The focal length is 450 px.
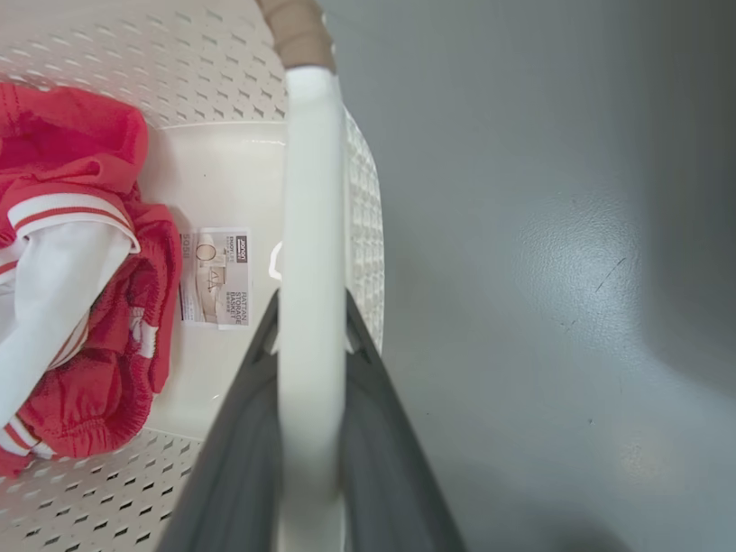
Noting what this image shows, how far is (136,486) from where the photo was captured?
0.702 feet

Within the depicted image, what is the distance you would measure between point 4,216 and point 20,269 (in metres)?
0.025

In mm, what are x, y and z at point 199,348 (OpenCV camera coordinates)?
(-93, 41, 235)

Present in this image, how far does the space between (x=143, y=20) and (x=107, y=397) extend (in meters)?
0.165

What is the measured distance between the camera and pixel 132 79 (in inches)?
6.71

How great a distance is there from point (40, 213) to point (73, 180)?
0.070 ft

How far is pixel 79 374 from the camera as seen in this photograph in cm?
18.4

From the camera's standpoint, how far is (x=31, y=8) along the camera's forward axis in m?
0.126

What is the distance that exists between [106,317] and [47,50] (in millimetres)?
119

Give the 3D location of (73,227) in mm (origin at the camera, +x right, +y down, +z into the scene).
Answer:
(-124, -20, 168)

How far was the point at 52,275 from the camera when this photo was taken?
16.2cm

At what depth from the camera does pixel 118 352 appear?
200 millimetres

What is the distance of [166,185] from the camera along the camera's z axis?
0.223m

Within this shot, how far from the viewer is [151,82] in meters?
0.173

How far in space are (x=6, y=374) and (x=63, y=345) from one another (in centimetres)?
2.5

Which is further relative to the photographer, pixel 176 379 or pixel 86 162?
pixel 176 379

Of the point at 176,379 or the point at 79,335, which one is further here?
the point at 176,379

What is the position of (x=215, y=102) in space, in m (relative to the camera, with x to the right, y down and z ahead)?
(-0.069, -0.080, 0.191)

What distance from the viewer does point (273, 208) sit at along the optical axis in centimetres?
22.7

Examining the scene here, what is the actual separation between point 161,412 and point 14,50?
194mm
